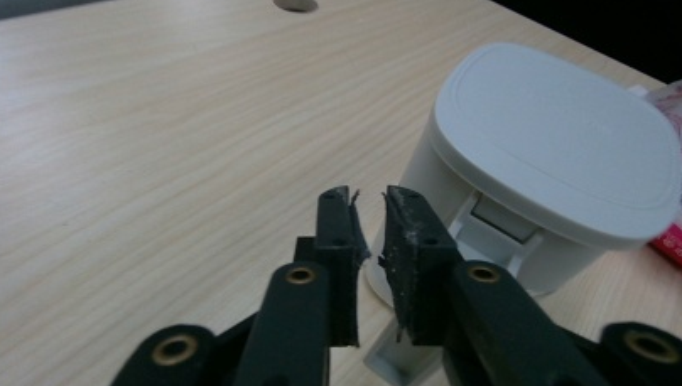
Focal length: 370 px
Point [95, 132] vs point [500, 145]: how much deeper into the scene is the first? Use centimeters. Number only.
11.6

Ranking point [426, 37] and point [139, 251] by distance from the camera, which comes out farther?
point [426, 37]

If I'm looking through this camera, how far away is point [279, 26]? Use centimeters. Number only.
36.3

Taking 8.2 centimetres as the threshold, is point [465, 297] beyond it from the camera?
no

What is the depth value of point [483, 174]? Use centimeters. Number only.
10.9

